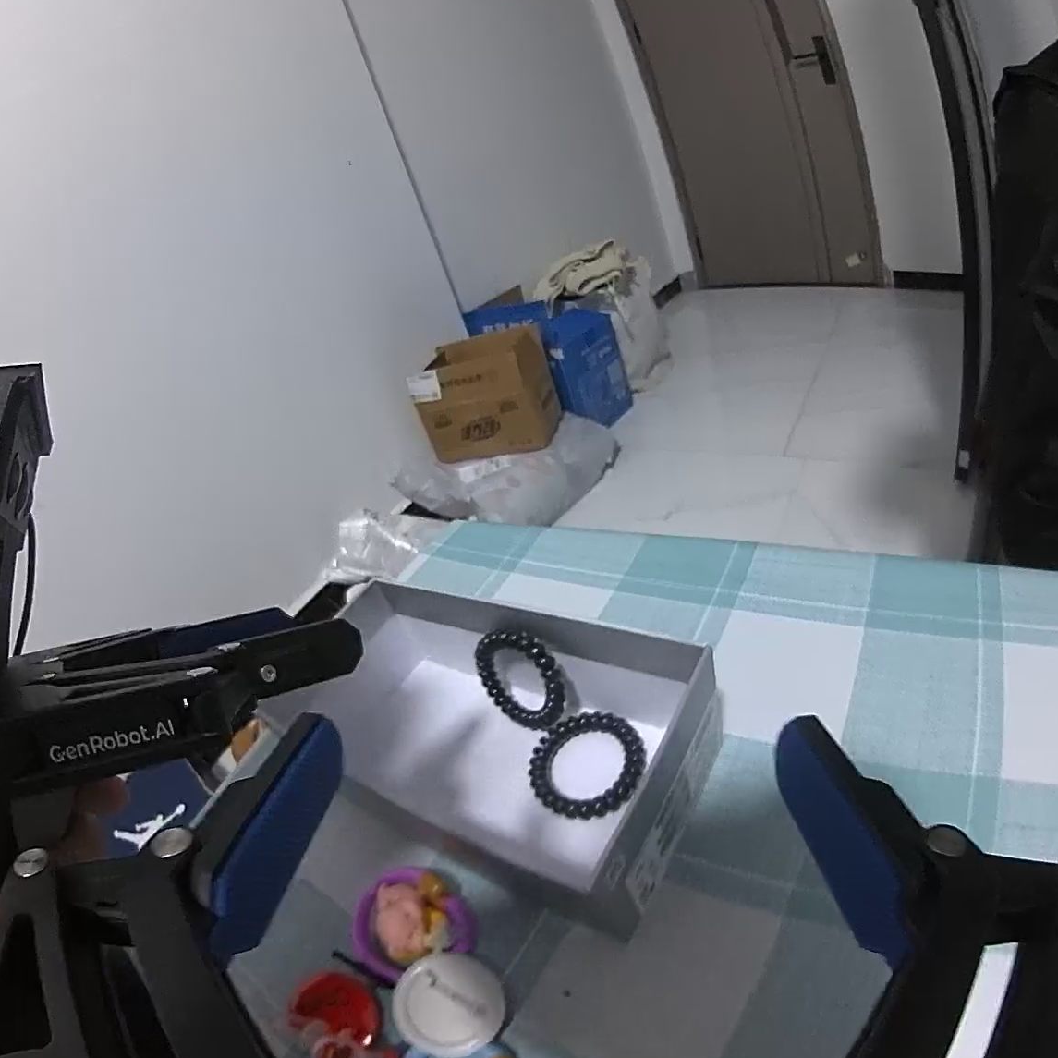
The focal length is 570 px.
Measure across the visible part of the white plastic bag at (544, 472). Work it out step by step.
Physical size ~ 43.4 cm
Edges: (426, 508), (616, 451)
Apparent size = sqrt((616 - 426)**2 + (508 - 451)**2) = 198 px
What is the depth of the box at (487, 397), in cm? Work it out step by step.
Physical size ~ 28.9 cm
Edges: (419, 416), (551, 381)
Apparent size = sqrt((551 - 419)**2 + (416 - 381)**2) = 137 px
Distance from the camera = focal length * physical size / apparent size = 570 * 28.9 / 137 = 120.2 cm
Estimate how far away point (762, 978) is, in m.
0.144
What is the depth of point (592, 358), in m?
1.312
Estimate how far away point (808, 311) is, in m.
1.795
